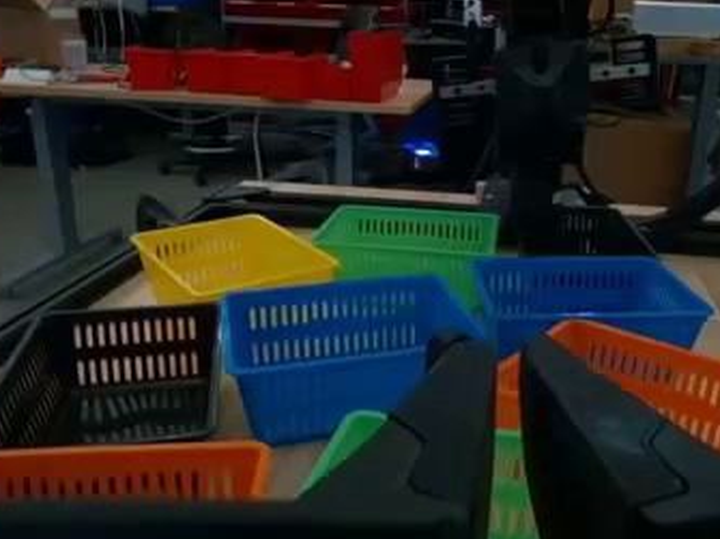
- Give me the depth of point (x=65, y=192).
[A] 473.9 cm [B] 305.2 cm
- B
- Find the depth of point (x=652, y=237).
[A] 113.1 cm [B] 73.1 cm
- B
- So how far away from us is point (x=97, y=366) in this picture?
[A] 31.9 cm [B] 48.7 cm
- B
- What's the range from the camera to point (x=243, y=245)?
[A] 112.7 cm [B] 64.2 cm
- B
